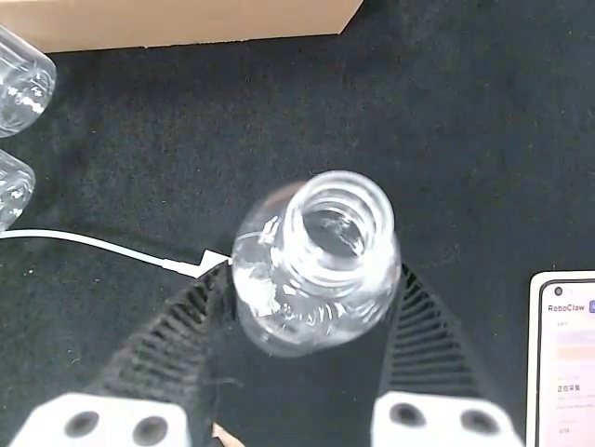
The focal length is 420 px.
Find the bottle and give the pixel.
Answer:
(316,252)

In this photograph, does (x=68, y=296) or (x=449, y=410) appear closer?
(x=449, y=410)

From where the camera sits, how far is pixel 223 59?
21.8cm

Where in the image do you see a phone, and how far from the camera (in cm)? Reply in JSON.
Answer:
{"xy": [562, 364], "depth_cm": 24.9}

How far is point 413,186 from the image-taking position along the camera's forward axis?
0.235 metres

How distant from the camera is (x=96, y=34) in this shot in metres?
0.191

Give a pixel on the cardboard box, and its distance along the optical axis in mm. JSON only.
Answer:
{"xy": [187, 22], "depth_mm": 192}

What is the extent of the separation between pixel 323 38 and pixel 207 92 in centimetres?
6.8

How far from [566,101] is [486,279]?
115 mm

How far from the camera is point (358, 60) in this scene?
0.750ft

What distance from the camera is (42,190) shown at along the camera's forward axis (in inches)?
8.07

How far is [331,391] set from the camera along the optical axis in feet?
0.746

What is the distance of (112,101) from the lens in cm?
21.0

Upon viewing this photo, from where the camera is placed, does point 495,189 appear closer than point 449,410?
No

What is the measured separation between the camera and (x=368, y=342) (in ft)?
0.755

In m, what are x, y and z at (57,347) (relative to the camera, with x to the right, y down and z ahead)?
(-0.114, 0.062, 0.206)

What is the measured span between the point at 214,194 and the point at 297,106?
0.064m

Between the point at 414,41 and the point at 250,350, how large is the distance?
189 mm

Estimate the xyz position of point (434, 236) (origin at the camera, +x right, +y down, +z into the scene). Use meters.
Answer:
(0.080, 0.010, 0.237)
